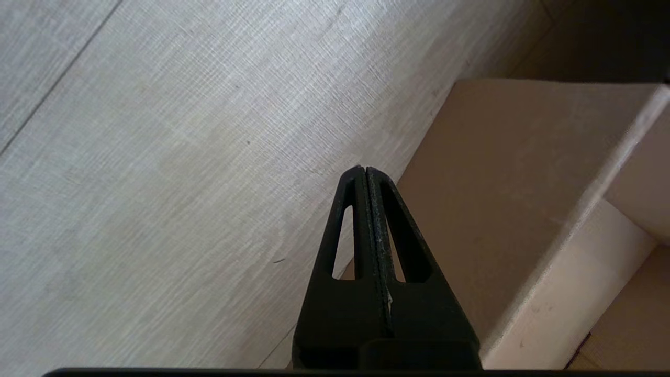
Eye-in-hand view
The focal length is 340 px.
- Okay, point column 301, row 201 versus point column 211, row 92: which one's closer to the camera? Tell me briefly.
- It's point column 211, row 92.
- Camera distance of point column 166, row 261? Tell me briefly.
- It's 23.1 centimeters away.
- Determine whether point column 20, row 179 is located at a distance greater than 44 centimeters from the camera. Reply YES or NO.
- NO
- How far from point column 20, row 179 is point column 47, row 27? Tell me briefly.
- Approximately 8.4 centimeters.
